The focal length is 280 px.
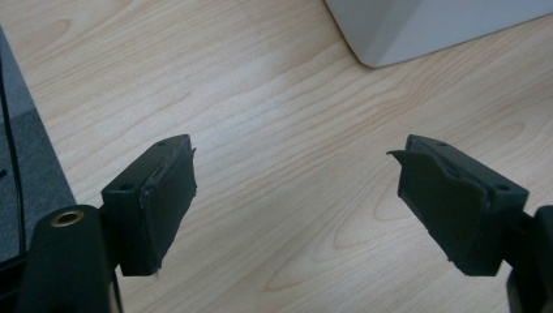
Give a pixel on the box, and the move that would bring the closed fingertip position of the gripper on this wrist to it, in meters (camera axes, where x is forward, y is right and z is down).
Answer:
(418, 30), offset (0.057, 0.075, -0.077)

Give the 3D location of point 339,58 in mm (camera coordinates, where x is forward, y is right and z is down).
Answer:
(205, 46, -72)

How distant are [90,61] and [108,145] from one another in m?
0.065

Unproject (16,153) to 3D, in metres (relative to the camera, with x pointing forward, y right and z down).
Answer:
(0.822, -0.762, -0.010)

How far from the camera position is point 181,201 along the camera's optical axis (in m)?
0.094

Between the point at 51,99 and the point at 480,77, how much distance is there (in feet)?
0.987

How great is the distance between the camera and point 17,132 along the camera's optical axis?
33.03 inches

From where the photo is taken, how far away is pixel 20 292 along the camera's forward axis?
50 mm

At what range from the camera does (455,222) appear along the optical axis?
3.07 inches

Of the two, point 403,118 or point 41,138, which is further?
point 41,138

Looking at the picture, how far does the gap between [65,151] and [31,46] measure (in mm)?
85

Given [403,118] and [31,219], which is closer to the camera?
[403,118]

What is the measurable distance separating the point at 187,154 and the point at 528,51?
0.266 m

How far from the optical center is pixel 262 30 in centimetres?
20.9

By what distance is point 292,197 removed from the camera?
6.91 inches

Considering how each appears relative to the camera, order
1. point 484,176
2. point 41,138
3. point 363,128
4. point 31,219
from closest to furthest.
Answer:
point 484,176 → point 363,128 → point 31,219 → point 41,138

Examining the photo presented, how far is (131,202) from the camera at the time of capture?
70mm

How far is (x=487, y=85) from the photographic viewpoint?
8.11 inches
